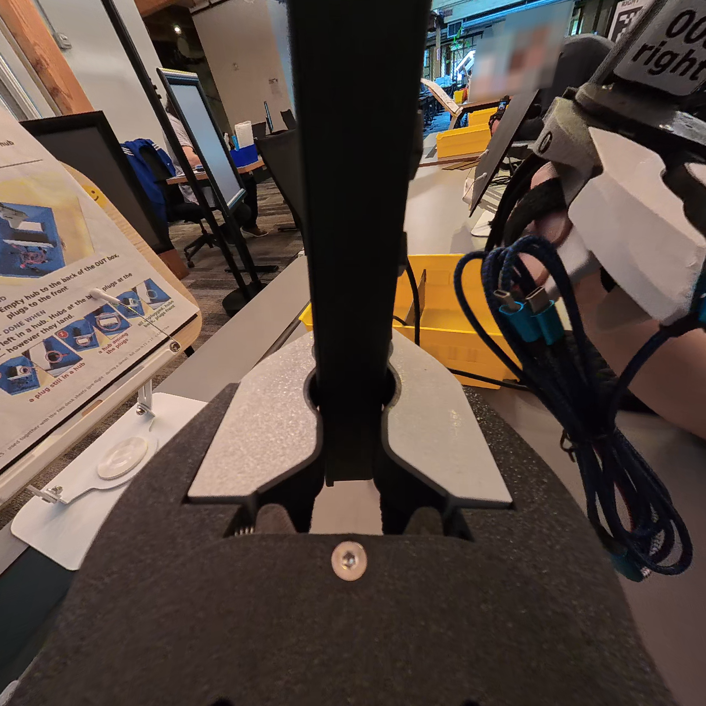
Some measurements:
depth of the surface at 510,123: 67 centimeters
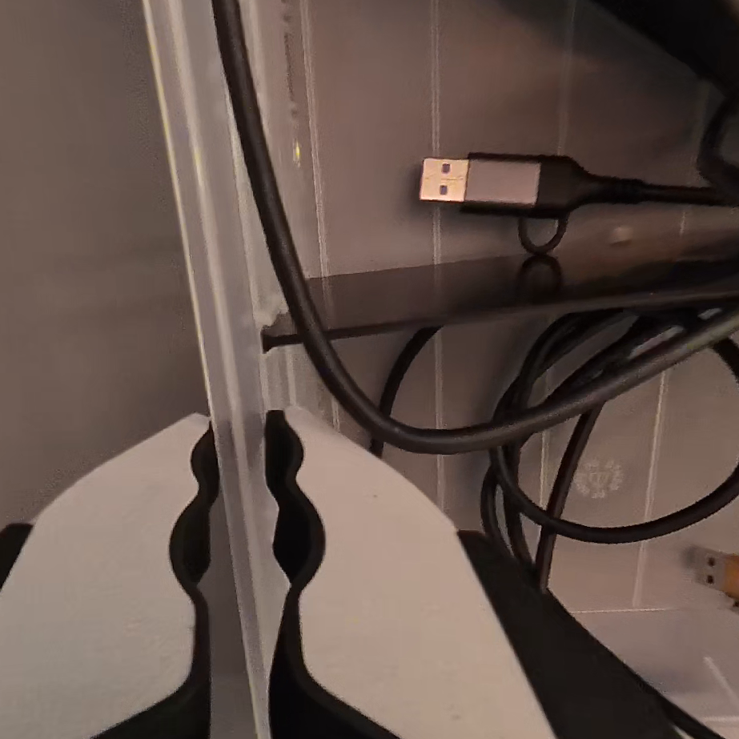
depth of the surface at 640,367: 13 centimeters
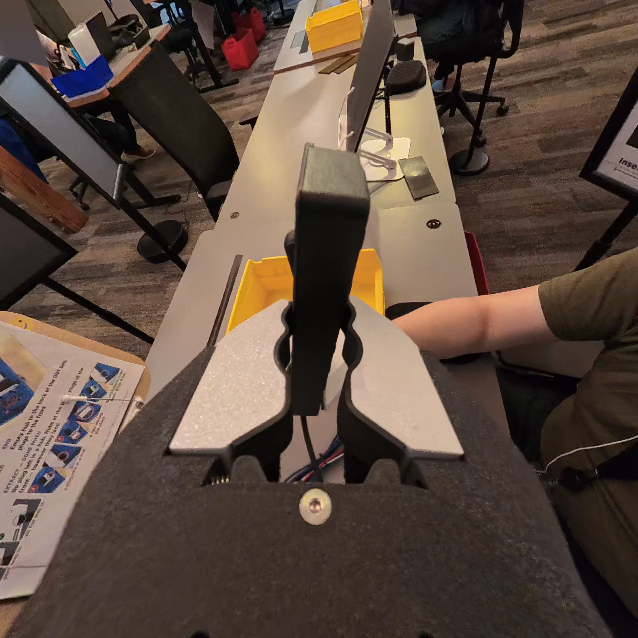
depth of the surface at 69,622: 4 centimeters
